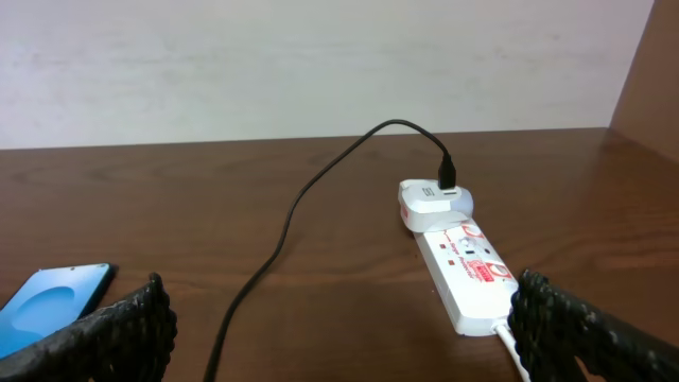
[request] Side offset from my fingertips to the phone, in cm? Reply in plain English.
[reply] Around 24.9 centimeters to the left.
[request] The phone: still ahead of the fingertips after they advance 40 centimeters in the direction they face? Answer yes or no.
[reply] No.
